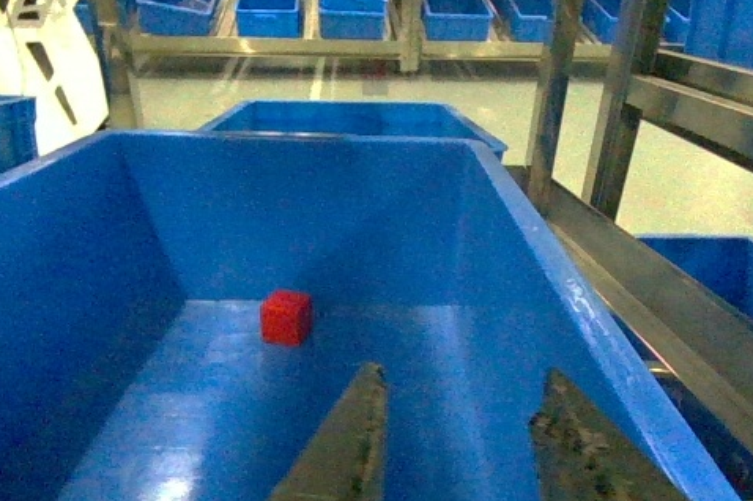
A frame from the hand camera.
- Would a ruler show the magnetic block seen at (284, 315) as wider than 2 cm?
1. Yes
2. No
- 1
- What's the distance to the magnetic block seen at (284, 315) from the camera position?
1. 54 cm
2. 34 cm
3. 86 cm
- 1
